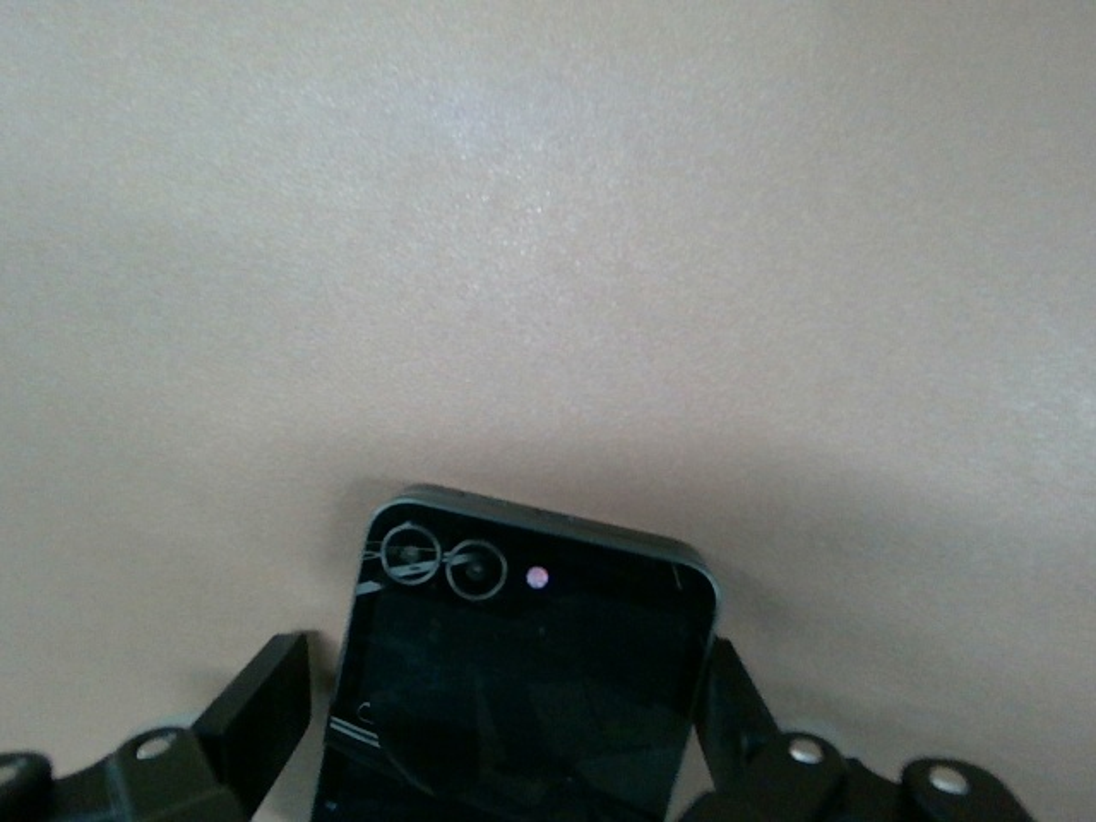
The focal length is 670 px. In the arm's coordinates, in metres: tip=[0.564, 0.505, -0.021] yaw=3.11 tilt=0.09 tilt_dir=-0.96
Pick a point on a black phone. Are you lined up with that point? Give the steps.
Black phone: at (523, 685)
Spot straight below the gripper: (508, 654)
Error right in the image ~ 0.006 m
Error up in the image ~ 0.006 m (as if seen from straight overhead; perspective puts the point's pixel below the landing spot)
Image right, in the arm's axes = (cos(yaw), sin(yaw)) = (cos(3.11), sin(3.11)) = (-1.000, 0.032)
Image up, in the arm's axes = (-sin(yaw), cos(yaw)) = (-0.032, -1.000)
Move = error right * image right + error up * image up = 0.006 * (-1.000, 0.032) + 0.006 * (-0.032, -1.000) = (-0.006, -0.006) m
Target = tip + move = (0.564, 0.505) + (-0.006, -0.006) = (0.558, 0.499) m
Distance to move = sqrt((-0.006)**2 + (-0.006)**2) = 0.008 m
Lined up (within 0.02 m)? 0.008 < 0.02, so yes
